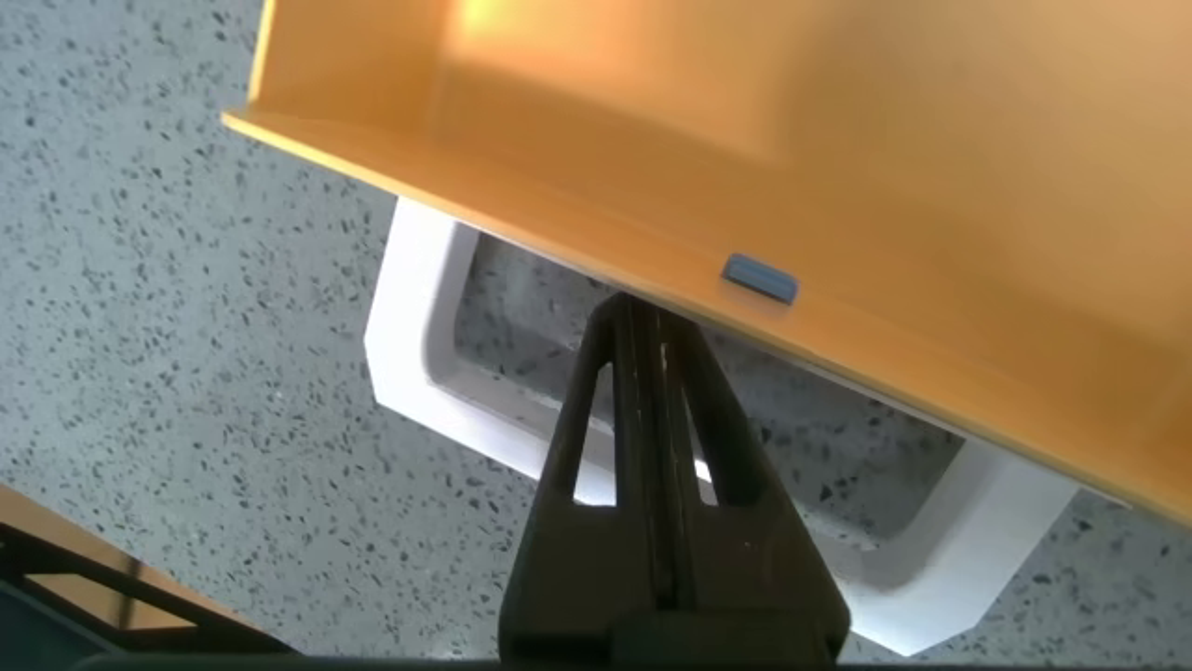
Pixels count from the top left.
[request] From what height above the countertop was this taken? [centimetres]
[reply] approximately 15.0 cm
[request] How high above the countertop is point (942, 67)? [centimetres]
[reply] approximately 0.0 cm
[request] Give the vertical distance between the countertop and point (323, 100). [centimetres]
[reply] approximately 3.7 cm
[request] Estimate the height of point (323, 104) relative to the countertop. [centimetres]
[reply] approximately 3.7 cm
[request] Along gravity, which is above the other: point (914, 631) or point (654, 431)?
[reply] point (654, 431)
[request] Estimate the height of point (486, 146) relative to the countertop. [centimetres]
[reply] approximately 0.0 cm
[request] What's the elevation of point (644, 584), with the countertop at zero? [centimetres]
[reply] approximately 9.0 cm
